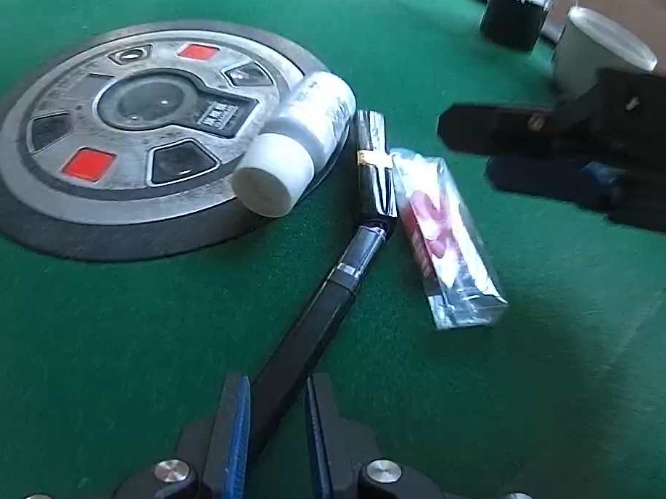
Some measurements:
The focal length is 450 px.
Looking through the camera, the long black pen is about 16 centimetres away.
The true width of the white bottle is 3 centimetres.
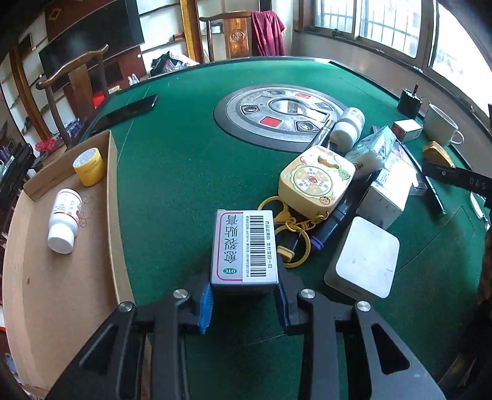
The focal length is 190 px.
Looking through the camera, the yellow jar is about 16 centimetres away.
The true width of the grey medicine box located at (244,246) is 3 centimetres.
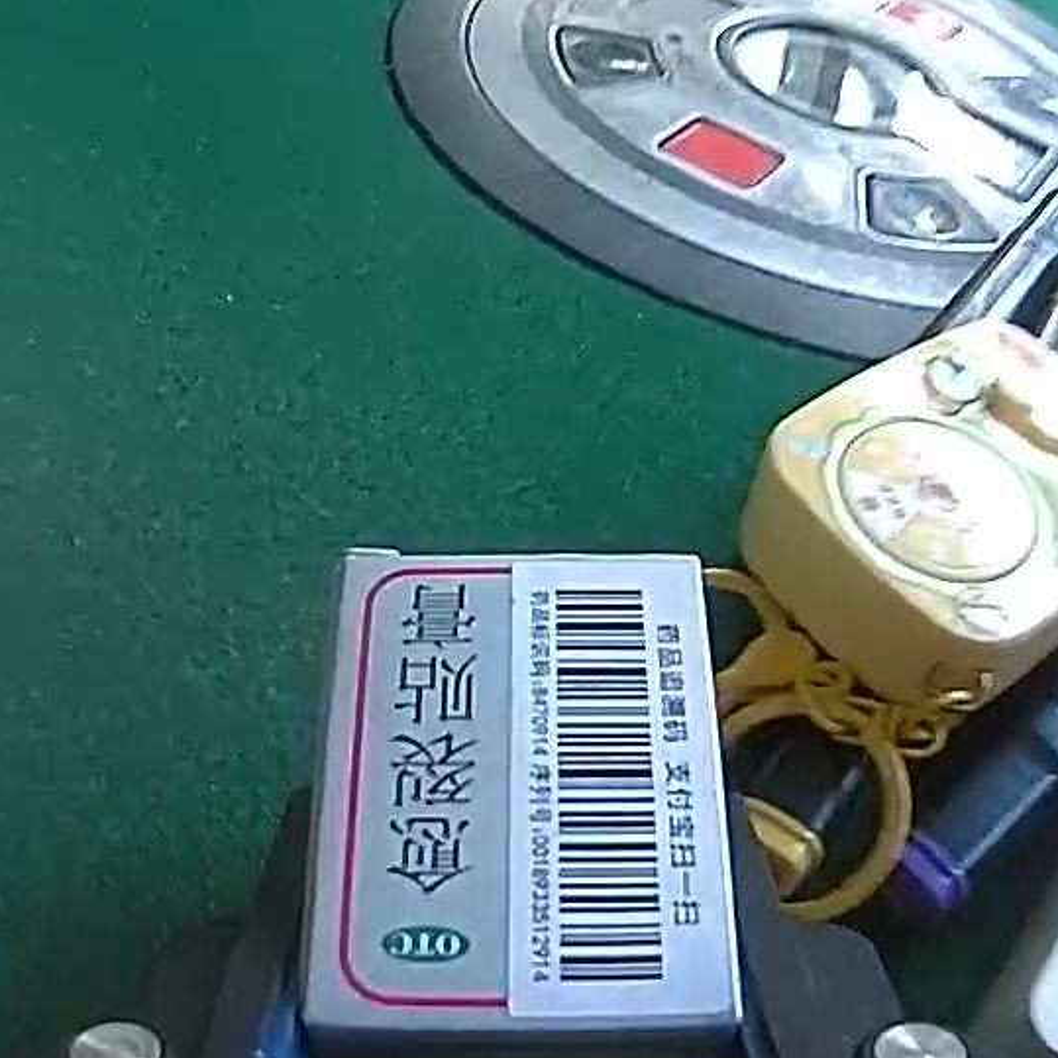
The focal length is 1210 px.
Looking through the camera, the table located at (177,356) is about 21 centimetres away.
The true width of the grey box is 3 centimetres.
